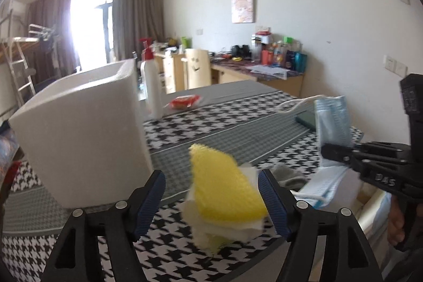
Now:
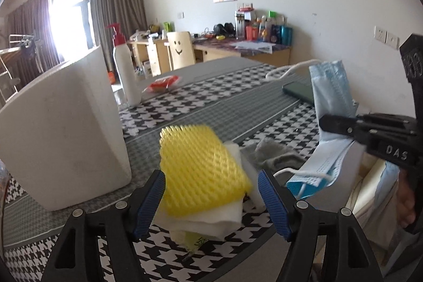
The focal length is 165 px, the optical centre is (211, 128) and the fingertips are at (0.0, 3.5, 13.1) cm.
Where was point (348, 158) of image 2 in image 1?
[343, 184]
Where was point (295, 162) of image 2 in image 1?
[302, 185]
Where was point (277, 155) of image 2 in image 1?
[288, 178]
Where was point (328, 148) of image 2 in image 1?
[326, 174]
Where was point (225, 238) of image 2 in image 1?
[241, 245]
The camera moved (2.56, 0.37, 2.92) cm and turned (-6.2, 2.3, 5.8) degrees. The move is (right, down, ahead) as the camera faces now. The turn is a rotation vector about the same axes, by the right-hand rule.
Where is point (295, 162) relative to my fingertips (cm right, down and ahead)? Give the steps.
In image 1: (302, 185)
Lens distortion: too large to triangulate
Depth by eye ≈ 18.2 cm
Right of the camera ≈ 10.5 cm
Down from the camera ≈ 4.3 cm
Offset = (right, down, depth) − fingertips = (10.5, 4.3, 18.2) − (0.0, 3.5, 13.1) = (10.5, 0.8, 5.1) cm
Is that point where the fingertips would close? no
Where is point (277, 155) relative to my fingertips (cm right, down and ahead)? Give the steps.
In image 1: (288, 178)
Lens distortion: too large to triangulate
Depth by eye ≈ 19.2 cm
Right of the camera ≈ 8.3 cm
Down from the camera ≈ 3.4 cm
Offset = (right, down, depth) − fingertips = (8.3, 3.4, 19.2) − (0.0, 3.5, 13.1) = (8.3, -0.1, 6.1) cm
Is that point where the fingertips would close? no
